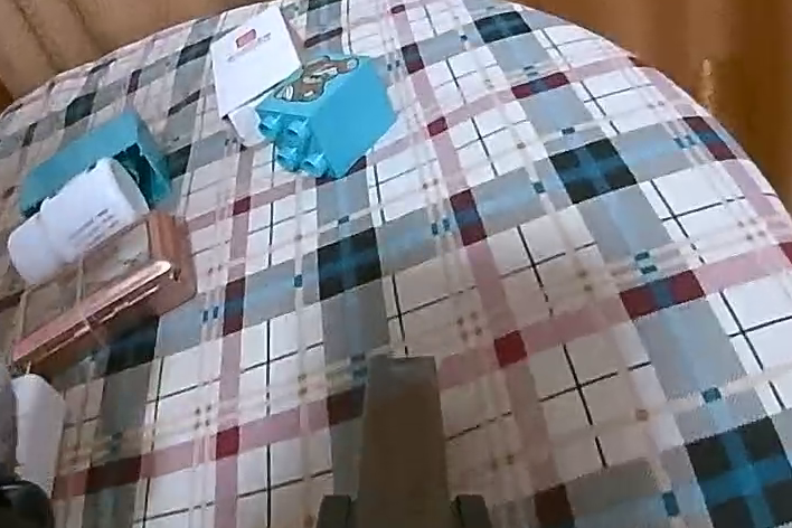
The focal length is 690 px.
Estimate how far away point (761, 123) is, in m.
0.61
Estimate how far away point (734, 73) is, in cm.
60.1
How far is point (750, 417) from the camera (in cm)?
13.7
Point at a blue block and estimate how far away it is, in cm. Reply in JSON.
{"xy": [328, 115], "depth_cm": 23.9}
